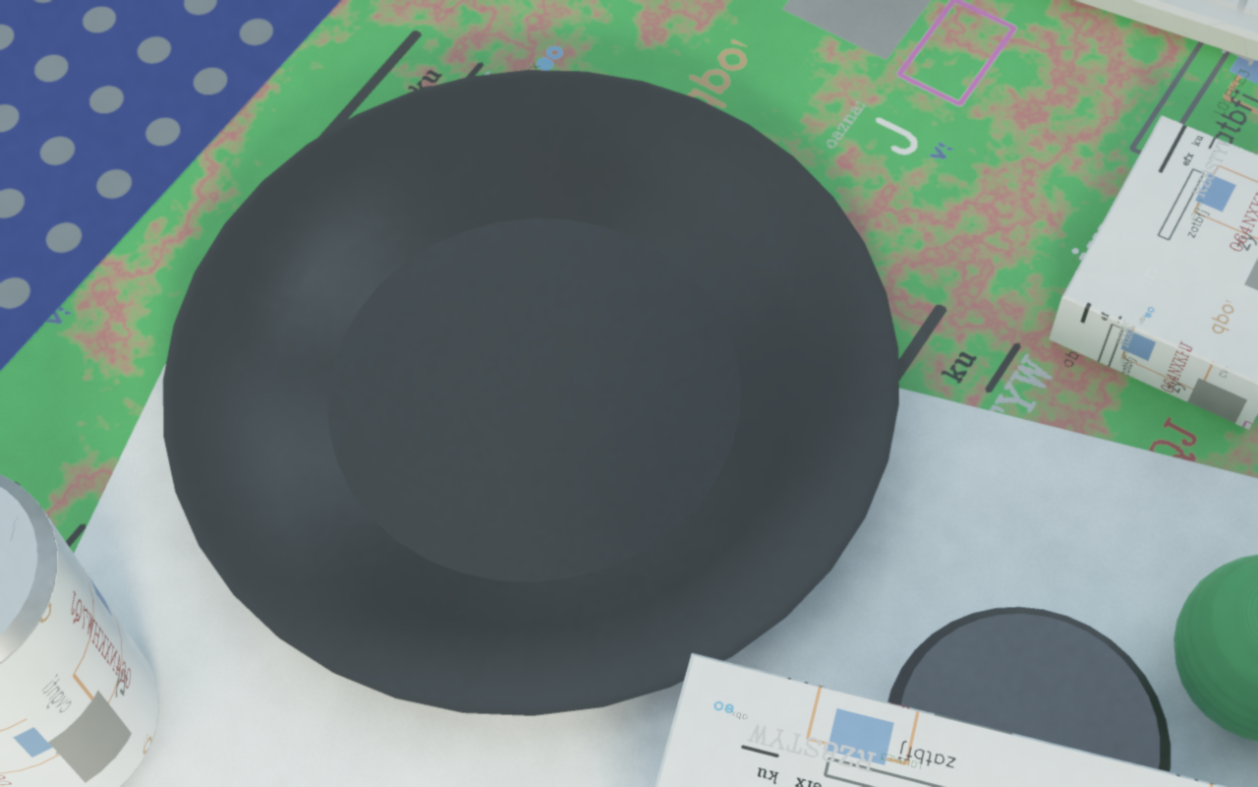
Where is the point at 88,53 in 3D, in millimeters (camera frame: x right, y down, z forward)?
(-429, -270, 1550)

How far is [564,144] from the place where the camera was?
2.342 ft

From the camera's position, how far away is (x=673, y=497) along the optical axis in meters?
0.655

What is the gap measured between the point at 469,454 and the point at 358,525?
45mm

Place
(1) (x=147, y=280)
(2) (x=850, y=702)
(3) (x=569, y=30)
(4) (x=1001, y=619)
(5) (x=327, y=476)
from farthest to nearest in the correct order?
(3) (x=569, y=30) → (1) (x=147, y=280) → (5) (x=327, y=476) → (4) (x=1001, y=619) → (2) (x=850, y=702)

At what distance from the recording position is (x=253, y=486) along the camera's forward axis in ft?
2.131

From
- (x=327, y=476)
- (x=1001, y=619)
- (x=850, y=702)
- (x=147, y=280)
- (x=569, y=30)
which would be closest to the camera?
(x=850, y=702)

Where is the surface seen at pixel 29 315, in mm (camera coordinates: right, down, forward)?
(-440, -57, 1435)

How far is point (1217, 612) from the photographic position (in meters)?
0.582

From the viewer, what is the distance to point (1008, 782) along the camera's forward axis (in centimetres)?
45.7

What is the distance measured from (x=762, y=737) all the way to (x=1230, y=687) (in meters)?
0.184

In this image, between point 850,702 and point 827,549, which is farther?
point 827,549

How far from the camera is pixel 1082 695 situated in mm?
585

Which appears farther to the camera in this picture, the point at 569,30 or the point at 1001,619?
the point at 569,30

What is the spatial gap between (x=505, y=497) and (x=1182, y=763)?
234 mm

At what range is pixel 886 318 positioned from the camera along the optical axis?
2.176 ft

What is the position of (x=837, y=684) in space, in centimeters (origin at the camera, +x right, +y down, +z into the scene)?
(6.7, 9.3, 62.5)

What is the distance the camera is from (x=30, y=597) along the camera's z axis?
0.516m

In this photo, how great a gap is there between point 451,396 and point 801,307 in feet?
0.411

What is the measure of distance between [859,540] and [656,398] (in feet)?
0.280

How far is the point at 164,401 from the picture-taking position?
0.656 meters

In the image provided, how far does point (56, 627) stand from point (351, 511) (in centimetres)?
14.2

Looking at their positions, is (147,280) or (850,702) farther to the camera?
(147,280)
